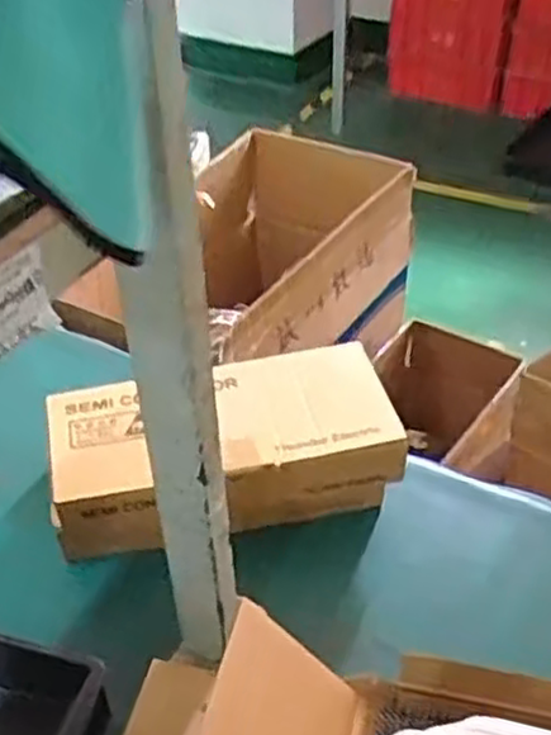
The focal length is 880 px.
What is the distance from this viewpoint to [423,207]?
265.8cm

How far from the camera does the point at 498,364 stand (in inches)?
69.77

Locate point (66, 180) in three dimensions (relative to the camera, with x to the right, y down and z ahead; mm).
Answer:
(-86, -74, 379)

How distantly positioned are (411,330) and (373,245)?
0.283 m

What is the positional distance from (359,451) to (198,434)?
9.84 inches

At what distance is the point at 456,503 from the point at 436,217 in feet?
6.169

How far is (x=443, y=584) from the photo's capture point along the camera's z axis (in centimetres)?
84.7

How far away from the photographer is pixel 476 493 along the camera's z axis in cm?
91.6

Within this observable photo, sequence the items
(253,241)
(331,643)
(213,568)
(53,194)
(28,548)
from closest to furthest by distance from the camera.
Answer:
(53,194), (213,568), (331,643), (28,548), (253,241)

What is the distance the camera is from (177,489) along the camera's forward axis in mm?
646

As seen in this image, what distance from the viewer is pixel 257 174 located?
6.168 ft

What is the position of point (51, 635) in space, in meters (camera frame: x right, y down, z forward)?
(-0.242, 0.287, 0.905)

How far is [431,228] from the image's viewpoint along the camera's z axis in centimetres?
263.8

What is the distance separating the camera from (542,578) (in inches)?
32.96

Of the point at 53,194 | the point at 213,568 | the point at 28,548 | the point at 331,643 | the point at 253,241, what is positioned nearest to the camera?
the point at 53,194

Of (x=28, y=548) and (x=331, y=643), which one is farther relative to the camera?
(x=28, y=548)

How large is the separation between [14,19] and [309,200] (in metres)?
1.562

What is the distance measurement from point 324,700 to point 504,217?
237.2 cm

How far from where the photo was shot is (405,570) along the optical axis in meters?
0.856

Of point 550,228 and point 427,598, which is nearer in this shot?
point 427,598

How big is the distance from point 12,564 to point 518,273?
2.054m

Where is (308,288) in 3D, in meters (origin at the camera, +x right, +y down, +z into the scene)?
(0.055, -0.128, 1.565)

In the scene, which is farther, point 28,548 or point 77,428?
point 28,548
